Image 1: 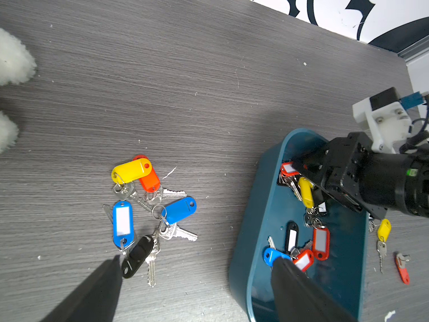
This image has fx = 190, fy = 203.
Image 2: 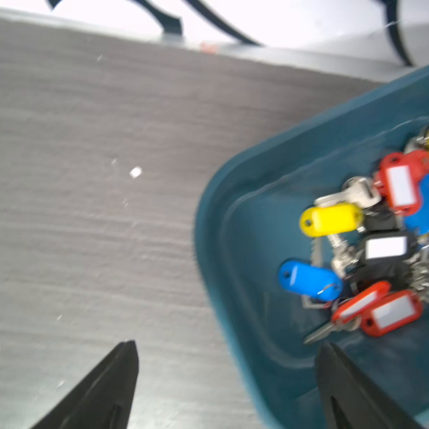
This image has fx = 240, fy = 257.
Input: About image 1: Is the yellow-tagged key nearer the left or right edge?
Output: left
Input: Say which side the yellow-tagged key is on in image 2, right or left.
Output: right
